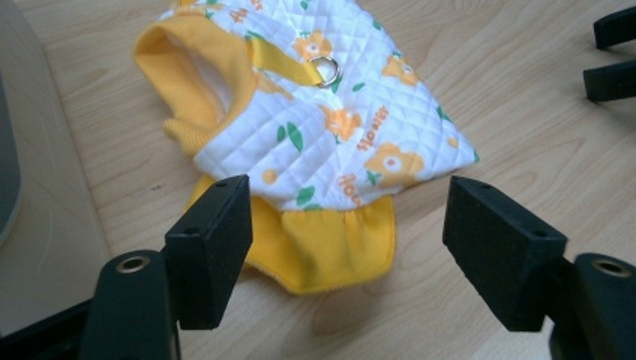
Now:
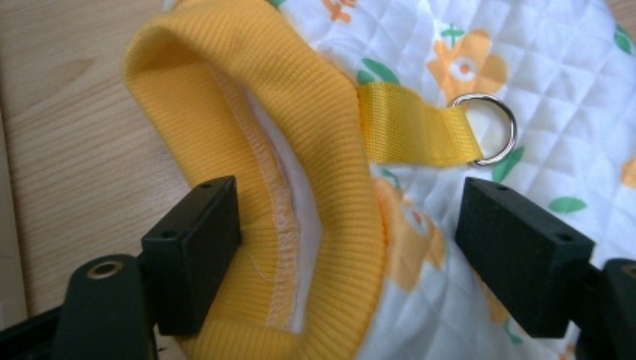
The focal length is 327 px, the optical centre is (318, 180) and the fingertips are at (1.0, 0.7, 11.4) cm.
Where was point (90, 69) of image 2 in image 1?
[106, 73]
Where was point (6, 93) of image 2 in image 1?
[57, 87]
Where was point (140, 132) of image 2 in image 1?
[139, 98]
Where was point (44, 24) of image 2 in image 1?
[76, 55]
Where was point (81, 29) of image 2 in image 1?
[99, 55]
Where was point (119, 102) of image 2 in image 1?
[125, 87]
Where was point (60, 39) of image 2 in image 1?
[87, 61]
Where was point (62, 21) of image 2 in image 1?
[86, 53]
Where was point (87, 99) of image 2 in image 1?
[106, 87]
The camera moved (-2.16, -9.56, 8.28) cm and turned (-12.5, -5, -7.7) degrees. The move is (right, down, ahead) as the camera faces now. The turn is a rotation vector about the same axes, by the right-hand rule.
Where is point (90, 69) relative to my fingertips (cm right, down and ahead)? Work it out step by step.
In image 1: (106, 73)
Lens distortion: small
With the camera's turn undone = (106, 73) rotated by (12.5, 5, 7.7) degrees = (146, -34)
Shift in y = -34 - 69 = -103 px
Pixels from centre = -34 - 180 = -214 px
Depth = (focal length × move down - pixels from centre × move ahead) / shift = (327 × (-9.56) - (-214) × 8.28) / (-103) = (-3126.12 - (-1771.92)) / (-103) = -1354.2 / (-103) = 13.1 cm
Right of the camera = (x - centre x) × depth / focal length = (90 - 318) × 13.1 / 327 = -9.1 cm
Down from the camera = (y - centre y) × depth / focal length = (69 - 180) × 13.1 / 327 = -4.4 cm
From the fingertips = (right, down, depth) - fingertips = (-9.1, -4.4, 13.1) - (1.0, 0.7, 11.4) = (-10.1, -5.1, 1.7) cm
Would closing now pinch that exact spot? no
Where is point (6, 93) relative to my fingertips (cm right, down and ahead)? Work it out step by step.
In image 1: (57, 87)
Lens distortion: small
With the camera's turn undone = (57, 87) rotated by (12.5, 5, 7.7) degrees = (97, -22)
Shift in y = -22 - 93 = -115 px
Pixels from centre = -22 - 180 = -202 px
Depth = (focal length × move down - pixels from centre × move ahead) / shift = (327 × (-9.56) - (-202) × 8.28) / (-115) = (-3126.12 - (-1672.56)) / (-115) = -1453.56 / (-115) = 12.6 cm
Right of the camera = (x - centre x) × depth / focal length = (6 - 318) × 12.6 / 327 = -12.0 cm
Down from the camera = (y - centre y) × depth / focal length = (93 - 180) × 12.6 / 327 = -3.4 cm
From the fingertips = (right, down, depth) - fingertips = (-12.0, -3.4, 12.6) - (1.0, 0.7, 11.4) = (-13.0, -4.1, 1.2) cm
Would closing now pinch that exact spot? no
